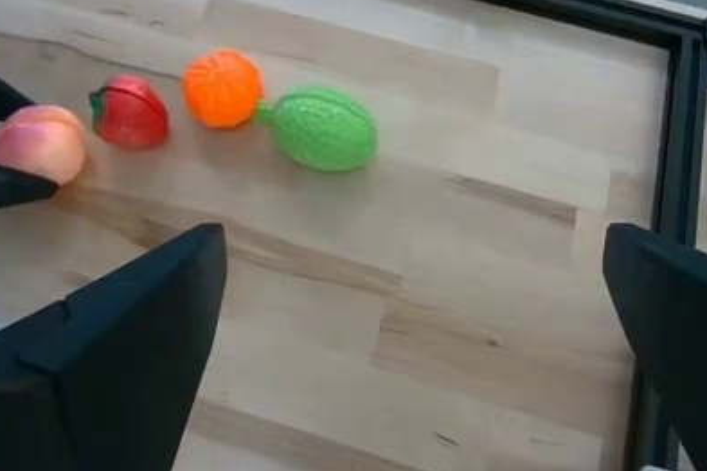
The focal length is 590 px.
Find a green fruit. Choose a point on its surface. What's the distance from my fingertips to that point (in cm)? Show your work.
Where the fingertips would meet: pixel (433, 249), depth ≈ 10.9 cm
Green fruit: pixel (321, 123), depth ≈ 36.0 cm
Forward = object depth - fingertip depth = 36.0 - 10.9 = 25.1 cm
Right of the fingertips ≈ -4.5 cm
Down from the fingertips ≈ -3.5 cm
Total distance = √(forward² + right² + down²) = √(25.1² + (-4.5)² + (-3.5)²) = 25.7 cm
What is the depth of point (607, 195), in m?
0.389
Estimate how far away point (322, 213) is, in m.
0.380
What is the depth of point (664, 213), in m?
0.373
